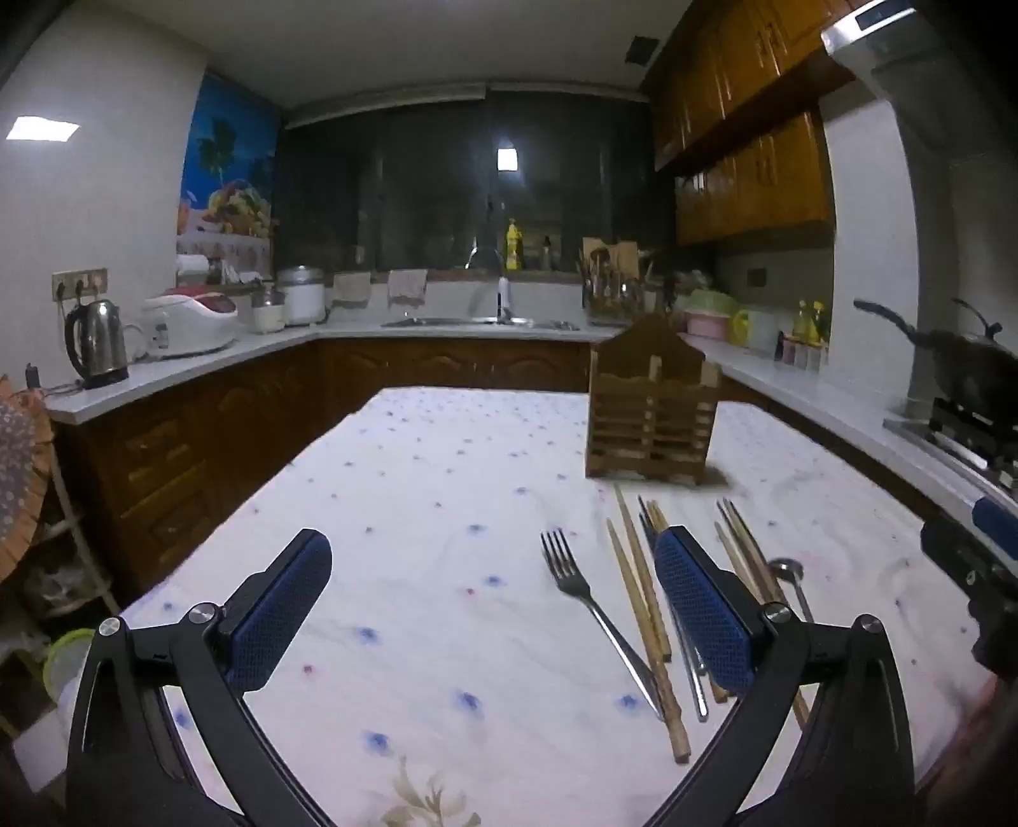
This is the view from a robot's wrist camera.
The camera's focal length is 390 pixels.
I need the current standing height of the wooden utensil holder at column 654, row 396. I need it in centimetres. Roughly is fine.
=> 15
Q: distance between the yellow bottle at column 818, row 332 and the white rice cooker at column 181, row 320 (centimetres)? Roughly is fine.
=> 207
